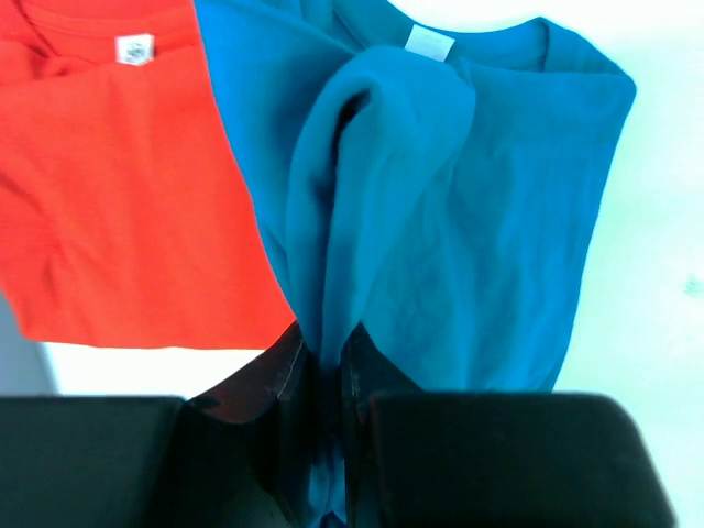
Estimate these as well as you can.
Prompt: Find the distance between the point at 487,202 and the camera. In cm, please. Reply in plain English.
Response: The point at 487,202 appears at a camera distance of 23.8 centimetres.

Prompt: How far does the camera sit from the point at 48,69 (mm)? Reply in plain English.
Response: Looking through the camera, the point at 48,69 is about 280 millimetres away.

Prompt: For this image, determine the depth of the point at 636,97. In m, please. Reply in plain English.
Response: The point at 636,97 has a depth from the camera of 0.234 metres.

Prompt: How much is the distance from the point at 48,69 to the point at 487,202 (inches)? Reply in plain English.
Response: Going straight from the point at 48,69 to the point at 487,202 covers 11.6 inches.

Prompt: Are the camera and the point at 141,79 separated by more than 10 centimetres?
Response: Yes

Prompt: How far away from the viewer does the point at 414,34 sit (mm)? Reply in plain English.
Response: The distance from the camera to the point at 414,34 is 241 millimetres.

